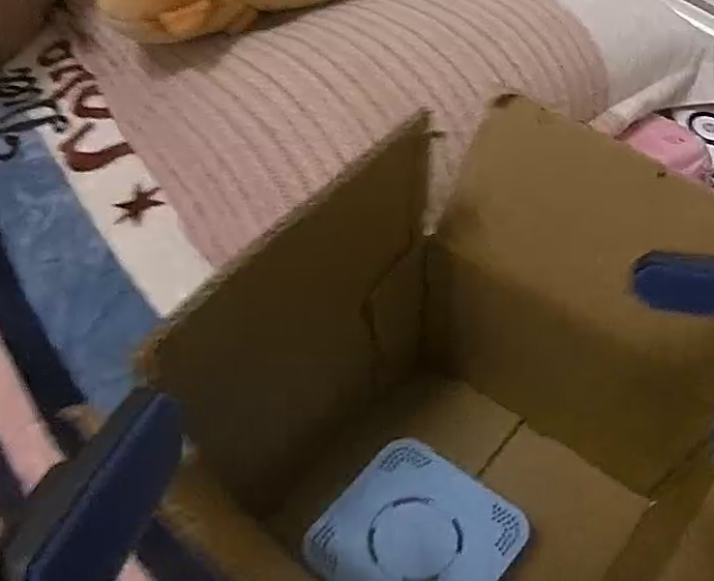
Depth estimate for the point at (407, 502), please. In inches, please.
Approx. 11.0in

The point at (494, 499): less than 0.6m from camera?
Yes

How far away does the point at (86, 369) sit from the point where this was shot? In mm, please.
Approx. 358mm

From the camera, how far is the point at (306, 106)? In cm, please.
Approx. 36.8cm

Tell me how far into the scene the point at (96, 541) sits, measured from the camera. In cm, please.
Approx. 8.7cm

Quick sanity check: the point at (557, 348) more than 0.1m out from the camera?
Yes

